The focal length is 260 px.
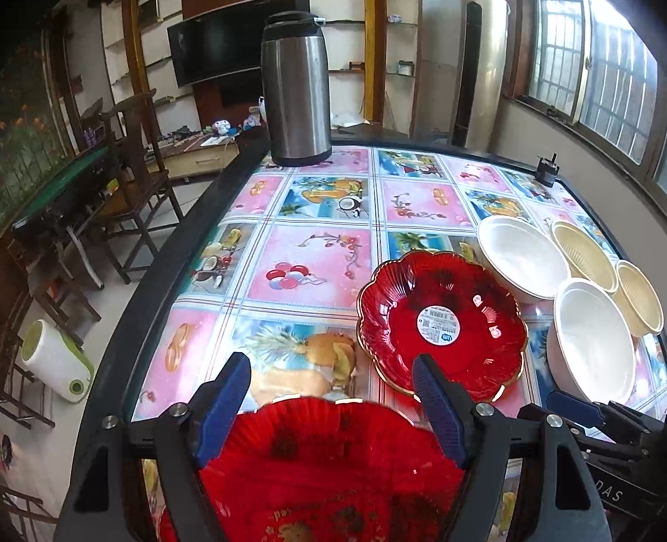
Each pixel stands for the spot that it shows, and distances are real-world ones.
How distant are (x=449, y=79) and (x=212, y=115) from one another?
210.5 cm

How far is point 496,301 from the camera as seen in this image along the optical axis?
0.226m

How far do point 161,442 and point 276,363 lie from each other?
0.163m

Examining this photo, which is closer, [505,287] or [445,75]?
[505,287]

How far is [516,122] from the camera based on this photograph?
4.640 ft

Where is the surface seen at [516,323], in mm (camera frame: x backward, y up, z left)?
(-202, -47, -172)

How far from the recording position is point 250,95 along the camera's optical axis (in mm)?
1878

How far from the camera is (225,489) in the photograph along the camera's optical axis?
13.2 centimetres

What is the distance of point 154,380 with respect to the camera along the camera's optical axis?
190 mm

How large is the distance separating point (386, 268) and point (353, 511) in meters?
0.212

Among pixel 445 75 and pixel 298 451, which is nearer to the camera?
pixel 298 451

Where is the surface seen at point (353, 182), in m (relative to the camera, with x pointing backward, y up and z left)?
(-0.421, 0.147, -0.033)

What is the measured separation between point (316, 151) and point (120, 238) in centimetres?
193.3

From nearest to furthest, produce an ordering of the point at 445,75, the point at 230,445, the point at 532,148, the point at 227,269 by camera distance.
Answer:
the point at 230,445
the point at 227,269
the point at 532,148
the point at 445,75

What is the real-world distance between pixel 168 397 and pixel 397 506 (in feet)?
0.678

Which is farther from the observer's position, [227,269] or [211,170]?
[211,170]

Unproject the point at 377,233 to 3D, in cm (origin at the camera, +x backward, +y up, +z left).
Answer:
(-32.9, 4.8, -5.6)

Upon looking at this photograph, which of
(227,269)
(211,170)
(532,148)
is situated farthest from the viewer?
(211,170)

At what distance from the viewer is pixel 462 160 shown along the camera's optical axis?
1.679 feet

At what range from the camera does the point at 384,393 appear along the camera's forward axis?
193 mm

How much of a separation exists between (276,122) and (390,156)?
23.7cm

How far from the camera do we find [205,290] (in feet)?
0.861

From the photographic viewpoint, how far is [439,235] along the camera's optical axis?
12.75 inches
